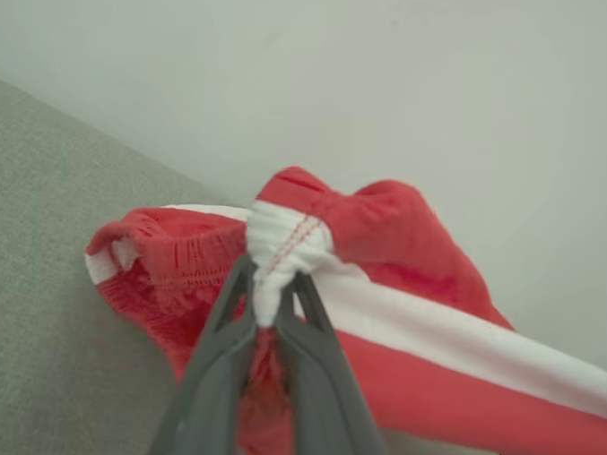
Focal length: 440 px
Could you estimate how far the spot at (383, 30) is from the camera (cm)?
Somewhere near 47.2 cm.
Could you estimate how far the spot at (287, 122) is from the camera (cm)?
Somewhere near 51.1 cm.
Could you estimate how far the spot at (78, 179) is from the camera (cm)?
Somewhere near 26.5 cm.
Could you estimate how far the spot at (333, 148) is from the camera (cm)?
Somewhere near 53.9 cm.
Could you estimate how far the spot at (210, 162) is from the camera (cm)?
Somewhere near 52.2 cm.
